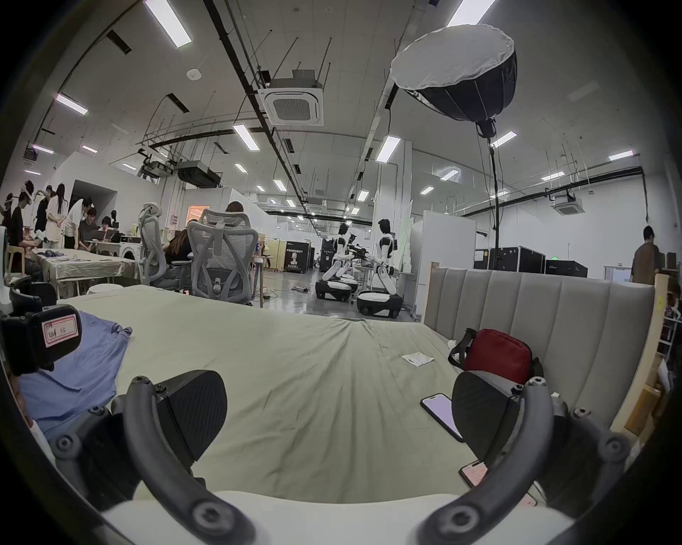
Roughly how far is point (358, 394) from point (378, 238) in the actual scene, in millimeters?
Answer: 2942 millimeters
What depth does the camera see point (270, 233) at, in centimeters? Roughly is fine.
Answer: 737 centimeters
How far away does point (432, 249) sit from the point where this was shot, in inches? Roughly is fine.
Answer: 118 inches
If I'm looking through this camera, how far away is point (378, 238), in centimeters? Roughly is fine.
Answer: 320 centimeters
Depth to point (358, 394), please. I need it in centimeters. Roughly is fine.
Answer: 44 centimeters
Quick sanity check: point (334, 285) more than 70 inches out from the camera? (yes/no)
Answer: yes
